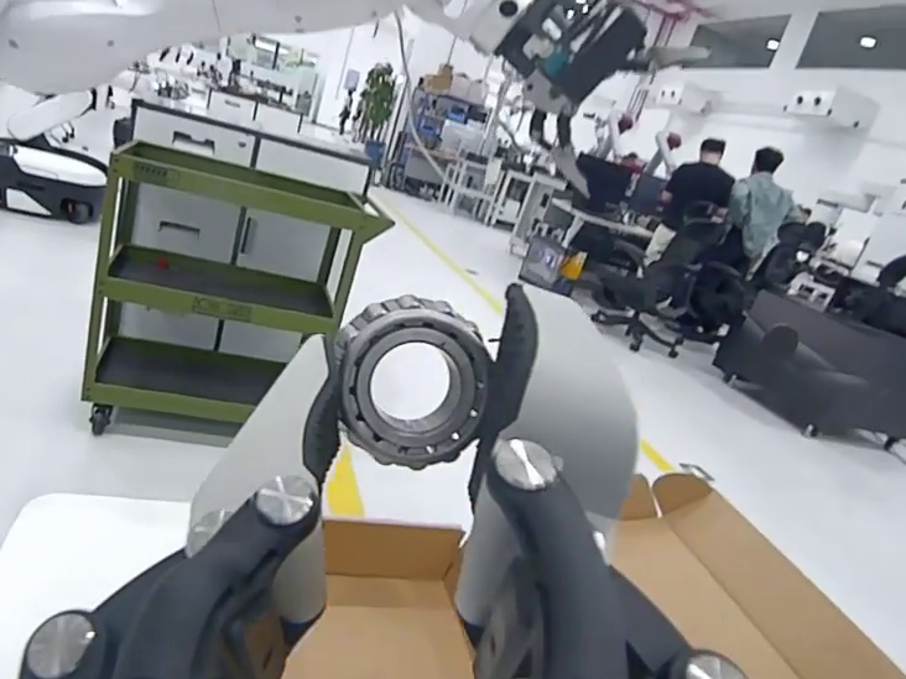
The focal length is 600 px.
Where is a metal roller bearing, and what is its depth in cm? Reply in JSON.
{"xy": [440, 442], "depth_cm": 12.7}
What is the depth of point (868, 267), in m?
3.004
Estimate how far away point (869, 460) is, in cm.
293.3
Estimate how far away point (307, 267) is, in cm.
179.7
